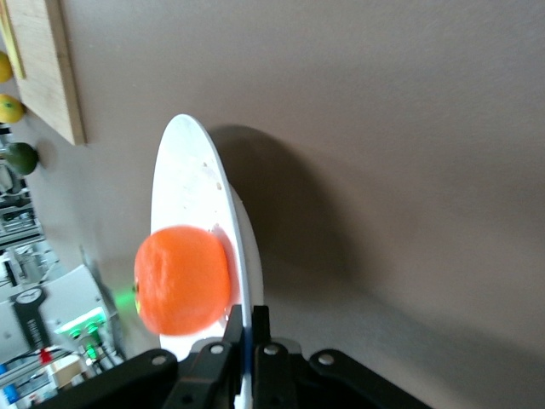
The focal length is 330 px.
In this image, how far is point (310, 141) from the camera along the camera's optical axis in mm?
183

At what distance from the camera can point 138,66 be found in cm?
30.4

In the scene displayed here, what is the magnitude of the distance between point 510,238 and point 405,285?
53mm

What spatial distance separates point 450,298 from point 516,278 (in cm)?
3.0

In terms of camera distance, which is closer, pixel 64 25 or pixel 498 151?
pixel 498 151

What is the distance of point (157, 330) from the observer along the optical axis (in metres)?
0.194

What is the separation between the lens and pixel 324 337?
216mm

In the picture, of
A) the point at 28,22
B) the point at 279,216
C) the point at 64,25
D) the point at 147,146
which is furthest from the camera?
the point at 28,22

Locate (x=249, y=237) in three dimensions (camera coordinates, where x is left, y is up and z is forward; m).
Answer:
(0.012, -0.015, 0.159)

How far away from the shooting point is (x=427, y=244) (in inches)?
5.90

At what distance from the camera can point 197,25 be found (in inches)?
8.92

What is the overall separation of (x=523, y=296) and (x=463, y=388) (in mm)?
60

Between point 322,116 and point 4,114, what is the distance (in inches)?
33.76

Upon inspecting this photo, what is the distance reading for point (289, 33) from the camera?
17.3 cm

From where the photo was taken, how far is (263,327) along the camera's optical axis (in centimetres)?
13.6

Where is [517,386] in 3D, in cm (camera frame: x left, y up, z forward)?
(-10.3, -7.6, 13.8)

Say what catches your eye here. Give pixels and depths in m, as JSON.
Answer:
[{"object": "white plate", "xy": [192, 183], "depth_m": 0.238}, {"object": "orange", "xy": [180, 279], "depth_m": 0.187}]

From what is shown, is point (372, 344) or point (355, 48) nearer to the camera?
point (355, 48)
